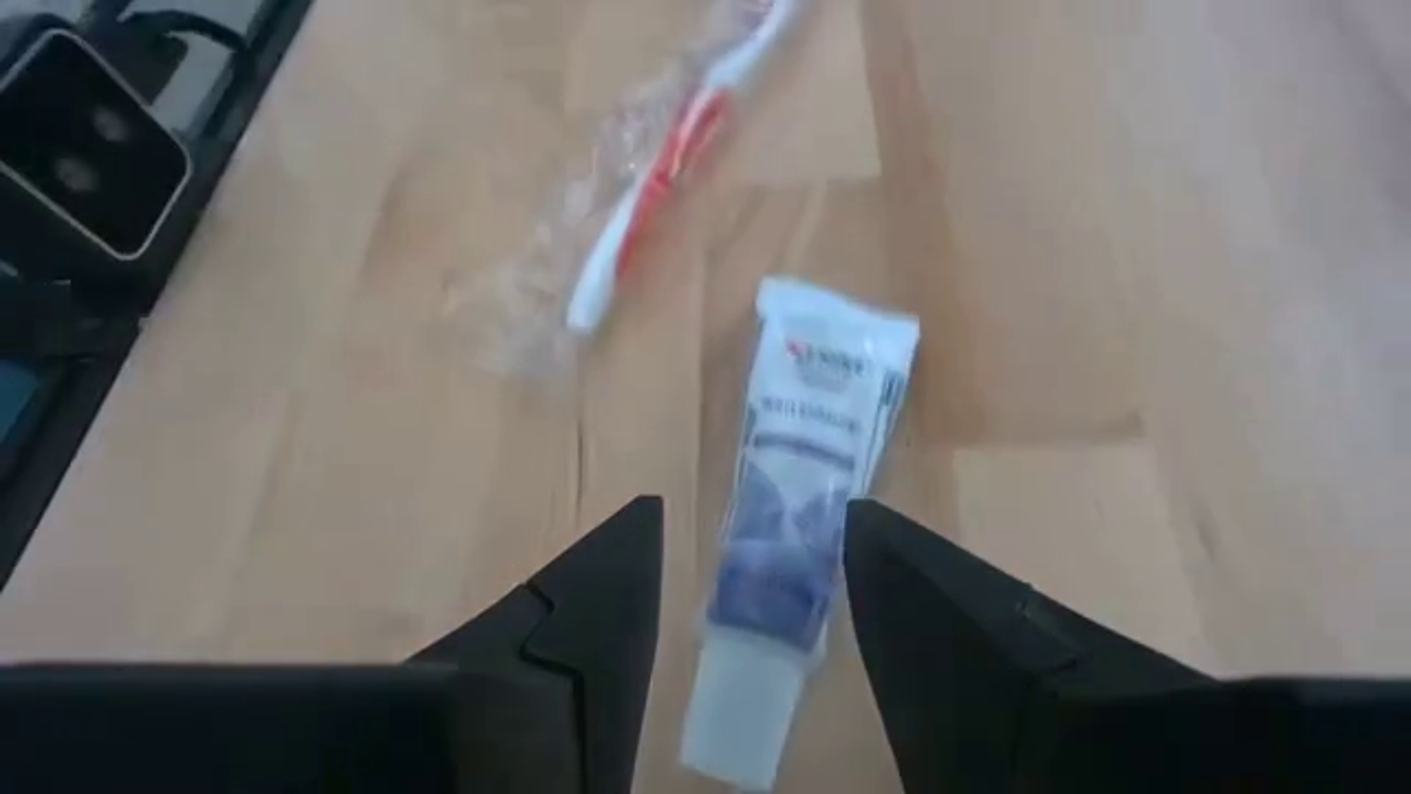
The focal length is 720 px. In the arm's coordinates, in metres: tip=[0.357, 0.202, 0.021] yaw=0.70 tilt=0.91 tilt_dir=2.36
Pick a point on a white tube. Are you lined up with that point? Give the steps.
White tube: at (799, 486)
Spot straight below the gripper: (770, 543)
Gap right in the picture: about 0.006 m
Gap up in the picture: about 0.010 m
Picture right, in the arm's axes = (cos(yaw), sin(yaw)) = (cos(0.70), sin(0.70)) = (0.765, 0.644)
Picture up, in the arm's axes = (-sin(yaw), cos(yaw)) = (-0.644, 0.765)
Move = gap right * picture right + gap up * picture up = 0.006 * (0.765, 0.644) + 0.010 * (-0.644, 0.765) = (-0.002, 0.012) m
New position = tip + move = (0.357, 0.202) + (-0.002, 0.012) = (0.355, 0.214) m
Length of the move = sqrt((-0.002)^2 + 0.012^2) = 0.012 m
Lined up (within 0.02 m)? 0.012 < 0.02, so yes
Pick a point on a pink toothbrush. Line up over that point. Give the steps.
Pink toothbrush: at (651, 188)
Spot straight below the gripper: (770, 543)
Gap right in the picture: about -0.026 m
Gap up in the picture: about 0.101 m
Picture right, in the arm's axes = (cos(yaw), sin(yaw)) = (cos(0.70), sin(0.70)) = (0.765, 0.644)
Picture up, in the arm's axes = (-sin(yaw), cos(yaw)) = (-0.644, 0.765)
Move = gap right * picture right + gap up * picture up = -0.026 * (0.765, 0.644) + 0.101 * (-0.644, 0.765) = (-0.085, 0.061) m
New position = tip + move = (0.357, 0.202) + (-0.085, 0.061) = (0.272, 0.263) m
Length of the move = sqrt((-0.085)^2 + 0.061^2) = 0.105 m
Lined up before the move (within 0.02 m)? 0.105 >= 0.02, so no
